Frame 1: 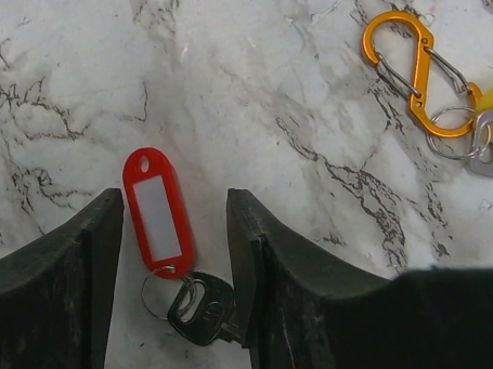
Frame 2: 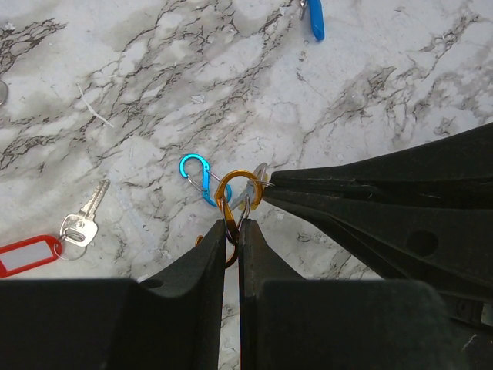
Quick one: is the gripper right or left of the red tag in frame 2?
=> right
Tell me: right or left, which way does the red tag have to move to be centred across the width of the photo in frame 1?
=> right
